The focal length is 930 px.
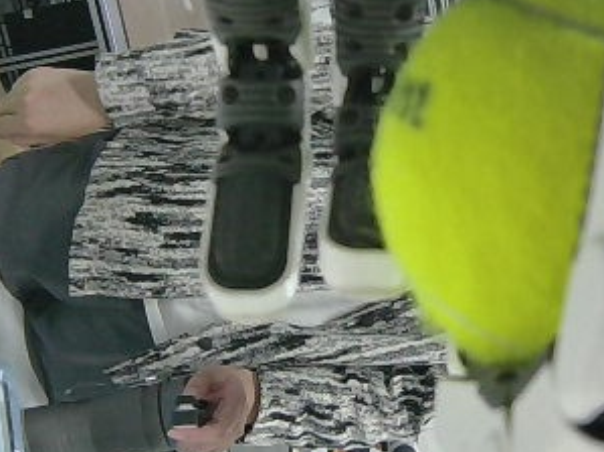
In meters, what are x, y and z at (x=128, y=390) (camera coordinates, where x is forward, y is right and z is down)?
(1.073, -0.194, 0.185)

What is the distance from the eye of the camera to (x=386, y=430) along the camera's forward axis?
1.057 meters

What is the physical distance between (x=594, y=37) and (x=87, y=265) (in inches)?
43.91

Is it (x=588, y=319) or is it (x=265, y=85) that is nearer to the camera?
(x=588, y=319)

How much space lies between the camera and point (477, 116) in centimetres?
9.6

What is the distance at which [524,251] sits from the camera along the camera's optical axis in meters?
0.096

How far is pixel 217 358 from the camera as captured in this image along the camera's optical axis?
3.655 feet

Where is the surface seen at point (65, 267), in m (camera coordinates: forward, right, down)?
(1.205, -0.295, 0.052)

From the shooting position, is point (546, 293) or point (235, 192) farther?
point (235, 192)

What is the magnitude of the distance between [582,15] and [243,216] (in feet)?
0.360

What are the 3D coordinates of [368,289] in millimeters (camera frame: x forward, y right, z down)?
(194, 14, 13)

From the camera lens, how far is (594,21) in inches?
3.62

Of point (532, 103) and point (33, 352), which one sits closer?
point (532, 103)

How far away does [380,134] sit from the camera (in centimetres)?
10.6

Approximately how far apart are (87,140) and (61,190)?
0.271 ft

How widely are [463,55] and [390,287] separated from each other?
0.325 ft

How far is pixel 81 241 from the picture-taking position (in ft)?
3.851

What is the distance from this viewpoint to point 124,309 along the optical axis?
1.210m

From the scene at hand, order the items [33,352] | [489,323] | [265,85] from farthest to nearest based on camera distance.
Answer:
[33,352] → [265,85] → [489,323]

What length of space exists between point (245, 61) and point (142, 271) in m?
0.987

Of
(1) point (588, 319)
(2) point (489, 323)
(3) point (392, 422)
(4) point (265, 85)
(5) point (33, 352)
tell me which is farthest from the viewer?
(5) point (33, 352)

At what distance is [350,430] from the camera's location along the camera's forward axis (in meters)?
1.060

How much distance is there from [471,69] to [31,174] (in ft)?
3.906
